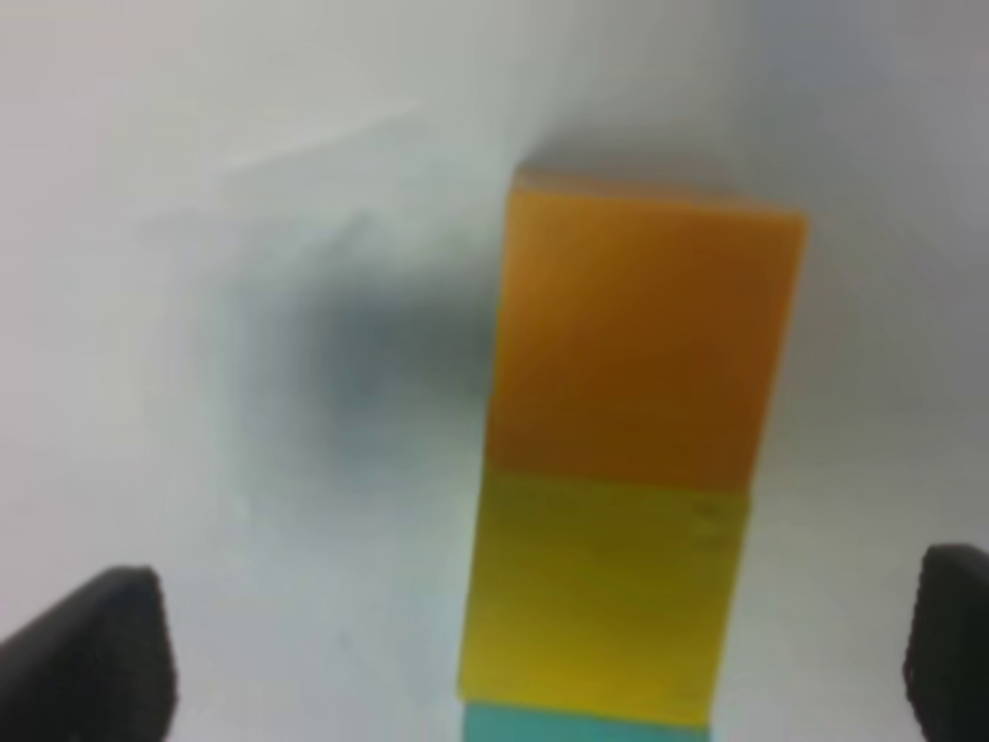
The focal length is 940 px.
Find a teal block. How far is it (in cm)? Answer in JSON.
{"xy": [479, 714], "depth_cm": 14.3}
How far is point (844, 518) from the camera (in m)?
0.174
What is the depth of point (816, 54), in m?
0.154
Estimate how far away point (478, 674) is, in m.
0.142
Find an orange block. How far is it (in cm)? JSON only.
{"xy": [643, 313], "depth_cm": 13.0}
